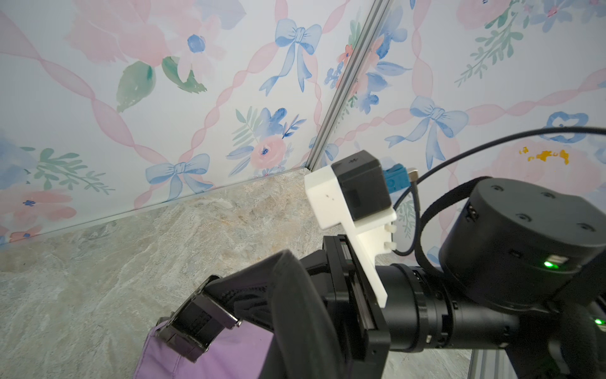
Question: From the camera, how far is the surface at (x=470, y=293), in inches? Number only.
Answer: 5.3

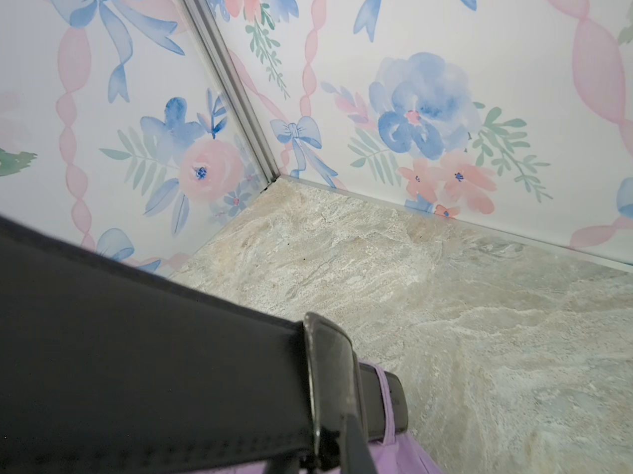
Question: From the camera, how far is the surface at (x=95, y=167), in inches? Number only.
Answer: 22.4

